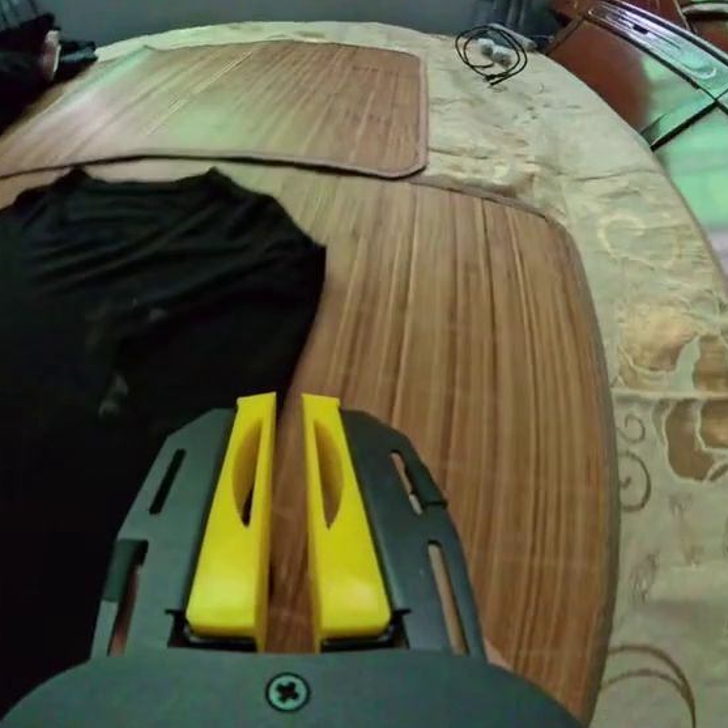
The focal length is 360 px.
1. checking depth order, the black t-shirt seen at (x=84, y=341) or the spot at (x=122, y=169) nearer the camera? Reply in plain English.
The closer one is the black t-shirt seen at (x=84, y=341).
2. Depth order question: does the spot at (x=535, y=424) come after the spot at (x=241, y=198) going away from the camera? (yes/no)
no
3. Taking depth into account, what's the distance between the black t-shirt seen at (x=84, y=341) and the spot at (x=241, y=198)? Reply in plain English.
It comes to 24.1 centimeters.
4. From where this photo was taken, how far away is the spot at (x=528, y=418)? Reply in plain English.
Somewhere near 30.6 centimeters.
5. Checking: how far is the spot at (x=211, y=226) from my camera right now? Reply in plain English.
I'd estimate 37.2 centimeters.
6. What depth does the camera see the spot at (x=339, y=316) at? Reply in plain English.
Roughly 33.5 centimeters from the viewpoint.
